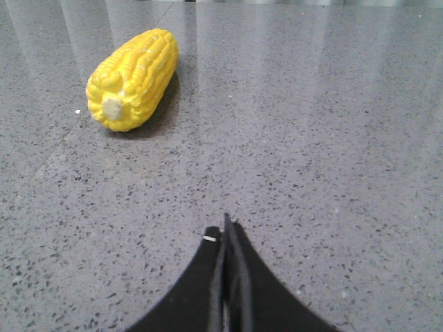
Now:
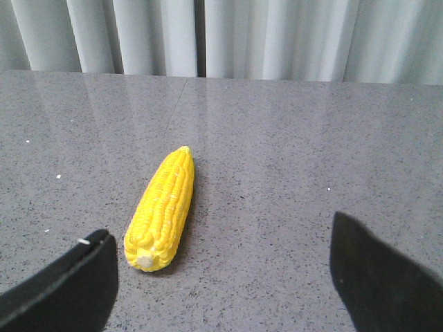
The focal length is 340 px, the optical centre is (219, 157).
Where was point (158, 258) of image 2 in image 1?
[129, 107]
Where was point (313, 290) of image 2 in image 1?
[323, 149]
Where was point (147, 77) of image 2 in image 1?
[129, 1]
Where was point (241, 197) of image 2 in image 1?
[234, 81]
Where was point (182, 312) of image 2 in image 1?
[160, 167]
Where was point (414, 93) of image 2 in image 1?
[422, 12]
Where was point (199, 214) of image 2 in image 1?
[184, 93]
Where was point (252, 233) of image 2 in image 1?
[246, 107]
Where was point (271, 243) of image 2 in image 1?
[270, 114]
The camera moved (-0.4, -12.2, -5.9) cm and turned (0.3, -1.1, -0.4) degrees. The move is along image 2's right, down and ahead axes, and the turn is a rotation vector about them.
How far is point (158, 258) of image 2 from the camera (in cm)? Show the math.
In image 1: (129, 107)
Lens distortion: small
Corrected for the turn = (129, 107) rotated by (-0.3, 1.1, 0.4) degrees = (136, 108)
Shift in y = 108 - 258 = -150 px
Pixels from centre = 108 - 157 = -49 px
Depth = (focal length * move down - pixels from centre * move ahead) / shift = (340 * (-12.2) - (-49) * (-5.9)) / (-150) = (-4148 - 289.1) / (-150) = -4437.1 / (-150) = 29.6 cm
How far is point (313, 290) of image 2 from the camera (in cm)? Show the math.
In image 1: (323, 149)
Lens distortion: small
Corrected for the turn = (323, 149) rotated by (-0.3, 1.1, 0.4) degrees = (330, 151)
Shift in y = 151 - 290 = -139 px
Pixels from centre = 151 - 157 = -6 px
Depth = (focal length * move down - pixels from centre * move ahead) / shift = (340 * (-12.2) - (-6) * (-5.9)) / (-139) = (-4148 - 35.4) / (-139) = -4183.4 / (-139) = 30.1 cm
